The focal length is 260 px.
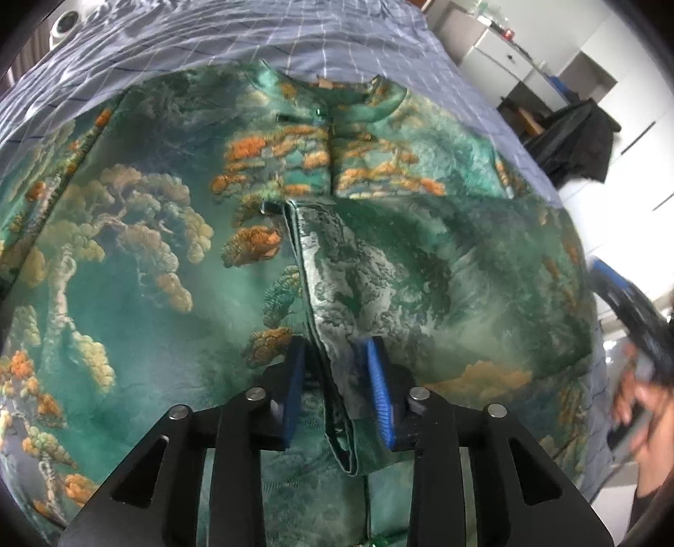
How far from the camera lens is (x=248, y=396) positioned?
73 mm

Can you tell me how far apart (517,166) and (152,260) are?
17.30 inches

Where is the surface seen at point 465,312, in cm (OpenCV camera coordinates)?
(7.3, 1.9, 13.3)

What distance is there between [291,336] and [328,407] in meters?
0.037

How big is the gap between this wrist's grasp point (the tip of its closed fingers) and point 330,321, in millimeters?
32

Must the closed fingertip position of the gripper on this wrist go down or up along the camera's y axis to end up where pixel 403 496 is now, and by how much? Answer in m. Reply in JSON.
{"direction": "down", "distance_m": 0.077}

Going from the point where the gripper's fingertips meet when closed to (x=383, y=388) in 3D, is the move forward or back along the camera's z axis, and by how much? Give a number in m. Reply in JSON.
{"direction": "back", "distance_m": 0.051}

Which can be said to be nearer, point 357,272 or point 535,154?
point 357,272

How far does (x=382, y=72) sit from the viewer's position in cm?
31.2

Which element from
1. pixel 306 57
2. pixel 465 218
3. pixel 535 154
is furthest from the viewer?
pixel 535 154

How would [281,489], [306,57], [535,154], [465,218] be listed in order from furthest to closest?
[535,154] > [306,57] > [465,218] > [281,489]

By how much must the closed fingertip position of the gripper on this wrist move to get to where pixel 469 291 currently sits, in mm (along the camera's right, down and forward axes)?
(79, -28, 9)

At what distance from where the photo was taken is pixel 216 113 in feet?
0.499

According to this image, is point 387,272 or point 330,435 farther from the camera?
point 387,272

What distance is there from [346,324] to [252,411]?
0.175 ft

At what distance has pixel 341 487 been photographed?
92mm

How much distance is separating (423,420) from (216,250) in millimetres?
116

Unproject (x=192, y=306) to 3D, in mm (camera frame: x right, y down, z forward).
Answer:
(-66, 13, 107)

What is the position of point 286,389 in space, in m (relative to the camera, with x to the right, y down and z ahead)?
(-0.016, 0.036, 0.078)

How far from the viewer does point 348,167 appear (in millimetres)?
169

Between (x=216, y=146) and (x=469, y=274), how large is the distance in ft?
0.594

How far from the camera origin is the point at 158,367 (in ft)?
0.300

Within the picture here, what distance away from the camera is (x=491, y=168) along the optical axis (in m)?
0.215

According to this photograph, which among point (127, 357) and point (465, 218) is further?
point (465, 218)

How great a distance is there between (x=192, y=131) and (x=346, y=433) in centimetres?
20.4

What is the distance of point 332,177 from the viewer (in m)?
0.162

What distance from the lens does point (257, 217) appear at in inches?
5.32
